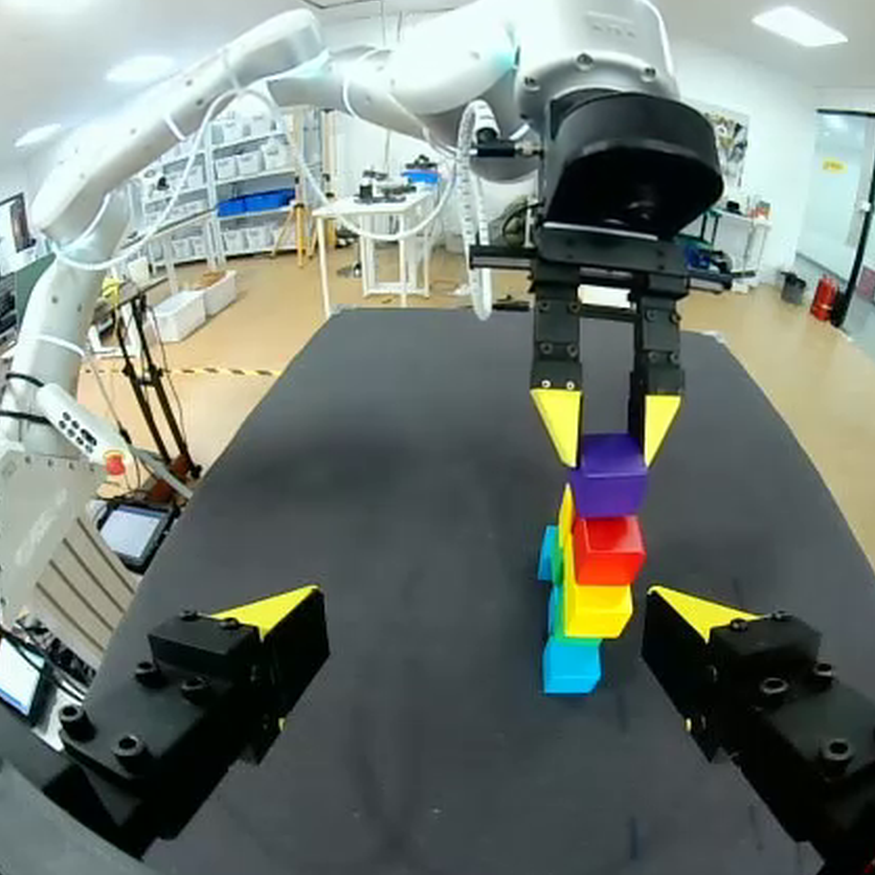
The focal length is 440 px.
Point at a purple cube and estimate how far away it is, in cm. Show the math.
Pixel: (610, 465)
Endpoints: (609, 434), (609, 515)
Size in pixels = 515 − 434 = 81 px
Real size ≈ 3.9 cm
Distance from the camera = focal length × real size ÷ size in pixels = 440 × 3.9 ÷ 81 = 21.2 cm
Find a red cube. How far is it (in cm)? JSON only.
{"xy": [606, 543], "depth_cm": 20.4}
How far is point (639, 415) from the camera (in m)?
0.21
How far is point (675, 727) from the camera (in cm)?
22.6
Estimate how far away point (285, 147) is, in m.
3.18
